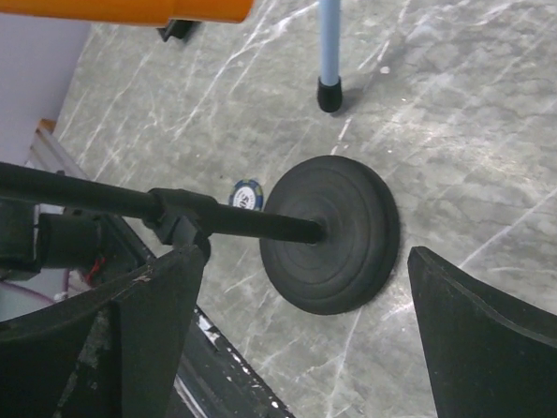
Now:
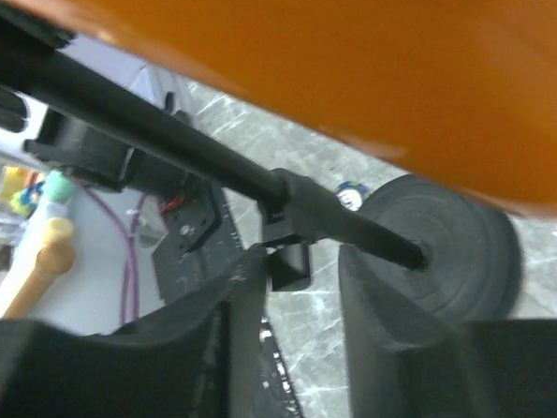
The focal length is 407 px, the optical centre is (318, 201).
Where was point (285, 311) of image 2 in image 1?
[224, 309]
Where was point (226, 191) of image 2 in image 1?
[139, 235]
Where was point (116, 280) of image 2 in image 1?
hidden
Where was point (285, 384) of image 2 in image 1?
[244, 369]
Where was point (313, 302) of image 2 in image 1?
[243, 290]
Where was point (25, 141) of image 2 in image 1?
out of view
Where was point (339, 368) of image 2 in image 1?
[280, 332]
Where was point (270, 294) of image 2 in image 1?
[207, 303]
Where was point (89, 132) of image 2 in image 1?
out of view
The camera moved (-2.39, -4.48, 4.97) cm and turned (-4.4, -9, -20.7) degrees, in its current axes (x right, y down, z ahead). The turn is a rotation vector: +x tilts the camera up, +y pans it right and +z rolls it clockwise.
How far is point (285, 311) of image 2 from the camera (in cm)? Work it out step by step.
Match in image 1: (224, 309)
Lens distortion: small
Corrected for the turn = (224, 309) rotated by (4.4, 9, 20.7) degrees = (264, 247)
Shift in y = 247 - 311 = -64 px
Pixels from centre = 247 - 201 = 46 px
Depth = (focal length × move down - pixels from centre × move ahead) / shift = (407 × (-4.48) - 46 × 4.97) / (-64) = (-1823.36 - 228.62) / (-64) = -2051.98 / (-64) = 32.1 cm
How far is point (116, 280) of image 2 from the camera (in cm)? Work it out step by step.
Match in image 1: hidden, so can't triangulate
Depth by eye ≈ 51.5 cm
